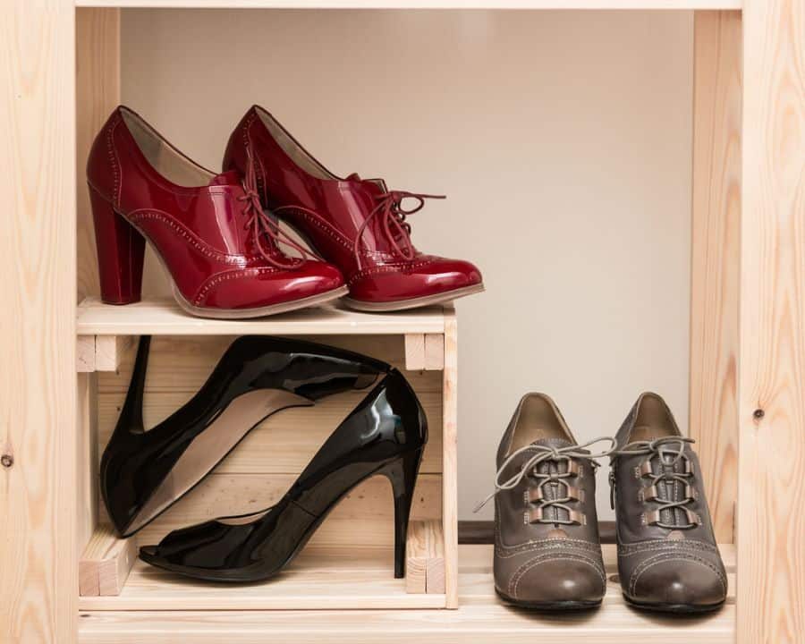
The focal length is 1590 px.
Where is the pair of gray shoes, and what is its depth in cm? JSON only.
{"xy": [571, 519], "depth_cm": 126.5}
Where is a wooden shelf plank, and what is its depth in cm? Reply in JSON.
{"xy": [272, 325], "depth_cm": 123.3}
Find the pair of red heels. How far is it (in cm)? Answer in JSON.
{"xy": [248, 227], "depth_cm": 127.2}
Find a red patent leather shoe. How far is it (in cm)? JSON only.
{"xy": [347, 222], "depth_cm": 131.1}
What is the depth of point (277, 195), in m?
1.342
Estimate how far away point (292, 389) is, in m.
1.312
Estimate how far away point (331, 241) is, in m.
1.318
